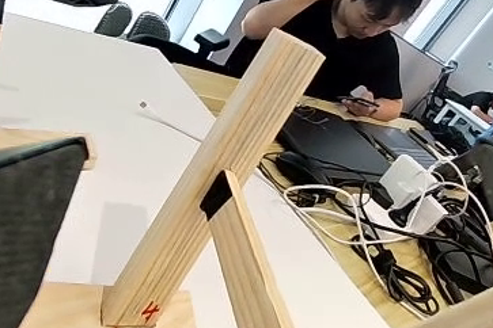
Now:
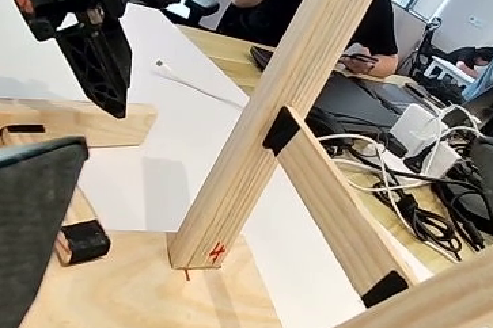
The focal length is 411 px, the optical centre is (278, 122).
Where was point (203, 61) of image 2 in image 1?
[192, 101]
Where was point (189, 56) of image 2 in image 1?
[178, 96]
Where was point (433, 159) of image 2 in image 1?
[418, 213]
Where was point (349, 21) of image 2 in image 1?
[291, 92]
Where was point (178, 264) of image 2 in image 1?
[107, 322]
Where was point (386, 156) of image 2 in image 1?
[369, 207]
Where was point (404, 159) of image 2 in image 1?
[389, 211]
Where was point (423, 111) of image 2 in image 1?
[412, 163]
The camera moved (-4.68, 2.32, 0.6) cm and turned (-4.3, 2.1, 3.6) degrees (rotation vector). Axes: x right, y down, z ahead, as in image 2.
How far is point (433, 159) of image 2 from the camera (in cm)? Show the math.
In image 1: (418, 213)
Lens distortion: small
Without the rotation = (418, 213) rotated by (4.3, -2.1, -3.6) degrees = (404, 172)
Disparity in x = 404 - 433 = -29 px
Pixels from centre = 404 - 278 = 126 px
Depth = (focal length * move right - pixels from centre * move ahead) / disparity = (411 * (-4.68) - 126 * 0.6) / (-29) = (-1923.48 - 75.6) / (-29) = -1999.08 / (-29) = 68.9 cm
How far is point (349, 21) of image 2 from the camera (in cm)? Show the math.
In image 1: (291, 92)
Lens distortion: small
Without the rotation = (291, 92) rotated by (4.3, -2.1, -3.6) degrees = (273, 61)
Disparity in x = 273 - 349 = -76 px
Pixels from centre = 273 - 278 = -5 px
Depth = (focal length * move right - pixels from centre * move ahead) / disparity = (411 * (-4.68) - (-5) * 0.6) / (-76) = (-1923.48 - (-3)) / (-76) = -1920.48 / (-76) = 25.3 cm
